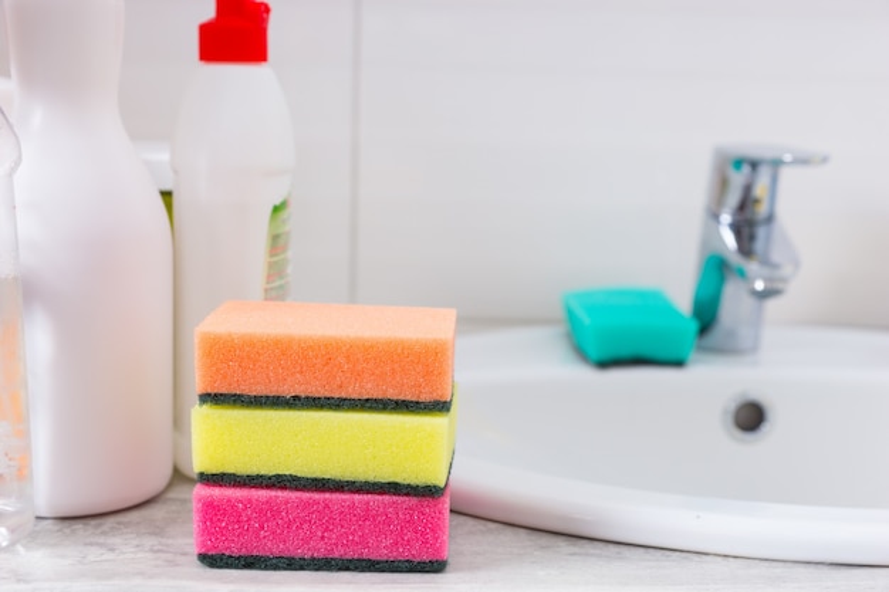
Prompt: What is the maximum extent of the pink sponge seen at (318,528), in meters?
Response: 0.095 m

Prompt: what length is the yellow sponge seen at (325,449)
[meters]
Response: 0.096 m

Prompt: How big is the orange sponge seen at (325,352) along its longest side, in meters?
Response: 0.095 m

